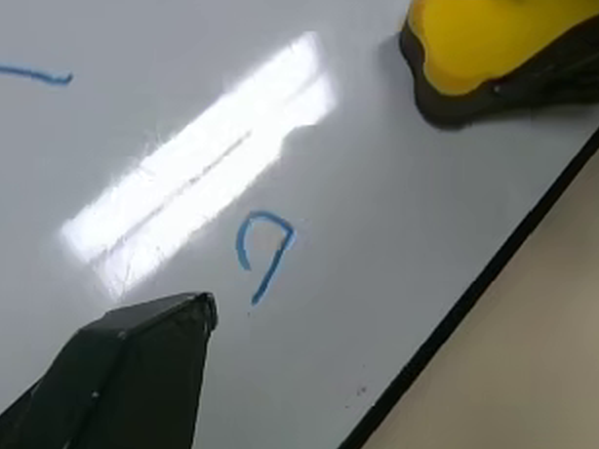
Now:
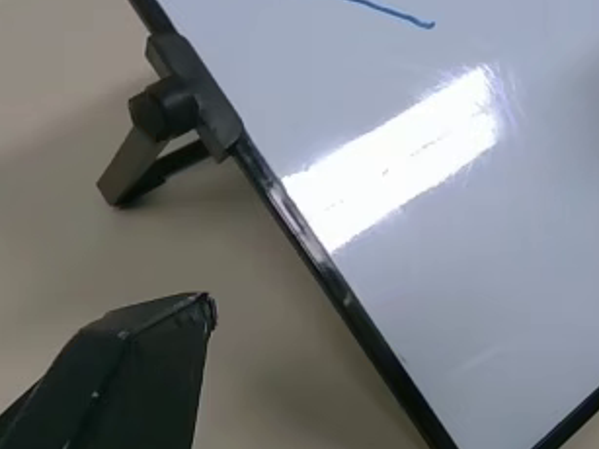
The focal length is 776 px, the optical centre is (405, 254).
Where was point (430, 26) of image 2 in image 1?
[65, 81]
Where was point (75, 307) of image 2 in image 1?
out of view
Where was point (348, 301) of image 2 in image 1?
out of view
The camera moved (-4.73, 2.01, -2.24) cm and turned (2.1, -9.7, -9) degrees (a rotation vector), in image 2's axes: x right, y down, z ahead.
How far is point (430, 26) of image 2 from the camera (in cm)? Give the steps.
Same point in image 1: (65, 81)
Lens distortion: small
Corrected for the turn = (65, 81) rotated by (-2.1, 9.7, 9) degrees = (240, 81)
Disparity in x = 240 - 430 = -190 px
Pixels from centre = 240 - 405 = -165 px
Depth = (focal length * move right - pixels from centre * move ahead) / disparity = (776 * (-4.73) - (-165) * (-2.24)) / (-190) = (-3670.48 - 369.6) / (-190) = -4040.08 / (-190) = 21.3 cm
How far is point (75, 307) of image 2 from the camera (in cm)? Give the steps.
Same point in image 1: out of view, so can't triangulate
Depth by eye ~ 22.1 cm
